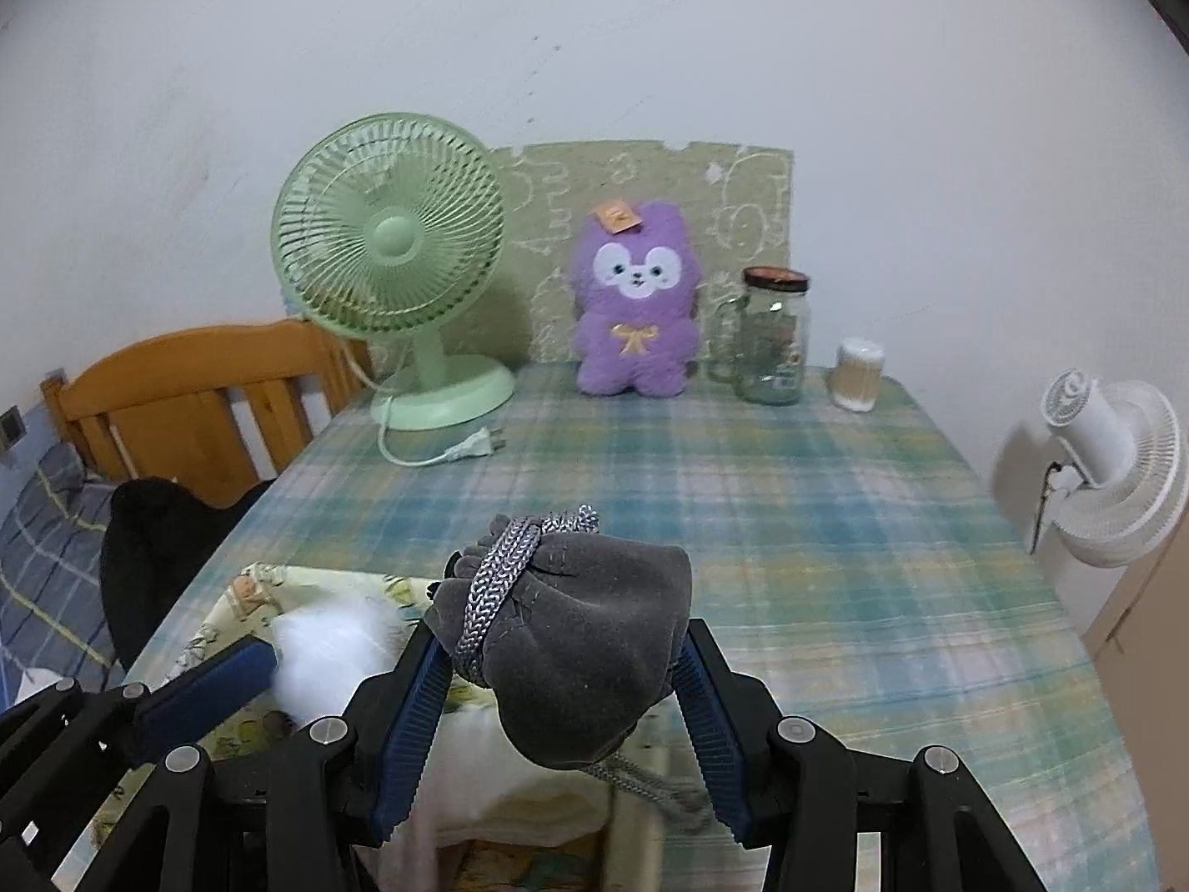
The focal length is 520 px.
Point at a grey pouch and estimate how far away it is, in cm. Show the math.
Location: (581, 647)
Opposite edges: (490, 626), (669, 671)
Size in the image = sqrt((669 - 490)^2 + (671 - 626)^2) = 185 px
Real size: about 3.7 cm
Distance from the camera = focal length * real size / size in the image = 520 * 3.7 / 185 = 10.4 cm
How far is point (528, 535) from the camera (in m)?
0.110
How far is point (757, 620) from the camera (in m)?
0.292
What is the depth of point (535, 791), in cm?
15.7
